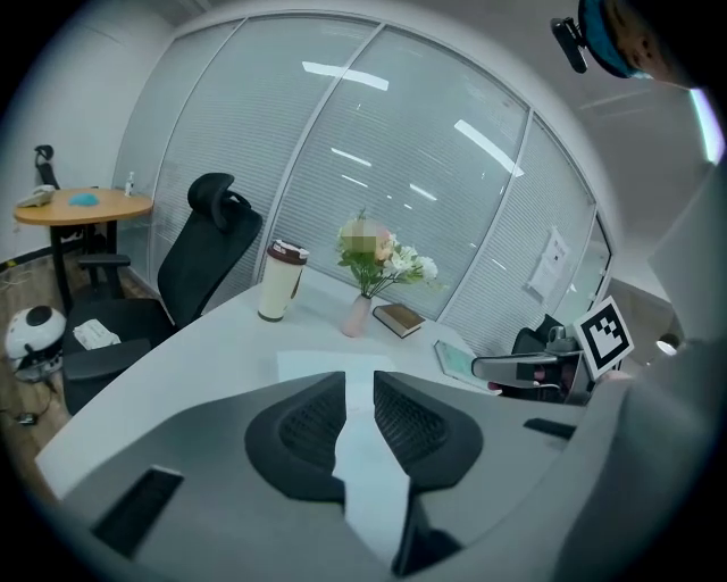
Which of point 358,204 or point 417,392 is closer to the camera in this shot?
point 417,392

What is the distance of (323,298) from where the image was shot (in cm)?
64.8

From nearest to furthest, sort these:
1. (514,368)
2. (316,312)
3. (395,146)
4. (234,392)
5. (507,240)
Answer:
1. (514,368)
2. (234,392)
3. (316,312)
4. (395,146)
5. (507,240)

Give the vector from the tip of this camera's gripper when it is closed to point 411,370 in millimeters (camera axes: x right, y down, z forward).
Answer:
(140, 190, 363)

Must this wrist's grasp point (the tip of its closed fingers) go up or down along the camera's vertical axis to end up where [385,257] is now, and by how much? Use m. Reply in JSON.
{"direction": "up", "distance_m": 0.124}

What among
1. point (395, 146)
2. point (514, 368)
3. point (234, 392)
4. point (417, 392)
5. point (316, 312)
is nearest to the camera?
point (417, 392)

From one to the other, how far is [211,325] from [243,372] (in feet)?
0.458

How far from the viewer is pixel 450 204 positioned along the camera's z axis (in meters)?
0.803

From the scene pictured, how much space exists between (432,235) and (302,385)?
0.935 m

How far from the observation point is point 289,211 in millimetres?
807

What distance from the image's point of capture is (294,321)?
0.448 metres

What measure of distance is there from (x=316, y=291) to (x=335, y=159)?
0.650 m

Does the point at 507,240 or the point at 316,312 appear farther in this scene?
the point at 507,240

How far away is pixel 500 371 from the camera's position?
0.475 ft

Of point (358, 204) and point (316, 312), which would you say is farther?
point (358, 204)

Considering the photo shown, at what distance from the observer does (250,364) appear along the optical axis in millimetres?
271

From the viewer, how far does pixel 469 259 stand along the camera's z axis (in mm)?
902

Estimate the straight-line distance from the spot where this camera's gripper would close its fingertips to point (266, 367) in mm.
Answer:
272

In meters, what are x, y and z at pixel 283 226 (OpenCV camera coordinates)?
(-0.412, -0.323, 0.832)

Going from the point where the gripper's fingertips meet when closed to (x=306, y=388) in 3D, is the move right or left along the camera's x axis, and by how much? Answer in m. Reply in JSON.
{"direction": "left", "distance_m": 0.039}

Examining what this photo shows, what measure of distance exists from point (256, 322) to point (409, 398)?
0.410 meters

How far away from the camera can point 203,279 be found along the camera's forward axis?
43.0cm

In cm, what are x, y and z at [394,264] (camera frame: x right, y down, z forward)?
(7.1, -5.2, 36.6)

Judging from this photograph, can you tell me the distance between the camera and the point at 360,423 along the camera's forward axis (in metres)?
0.244

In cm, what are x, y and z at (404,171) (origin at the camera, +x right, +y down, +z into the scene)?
(21.4, -58.5, 75.0)

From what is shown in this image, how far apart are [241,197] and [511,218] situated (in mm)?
1408

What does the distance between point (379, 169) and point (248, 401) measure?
94.7 cm
